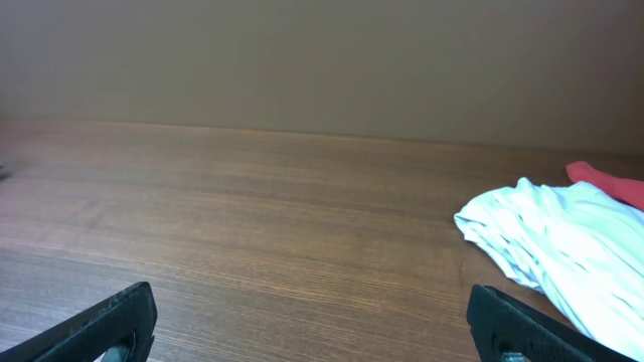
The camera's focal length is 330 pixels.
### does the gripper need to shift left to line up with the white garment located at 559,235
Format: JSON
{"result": false}

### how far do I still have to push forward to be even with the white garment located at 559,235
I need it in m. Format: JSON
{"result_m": 0.231}

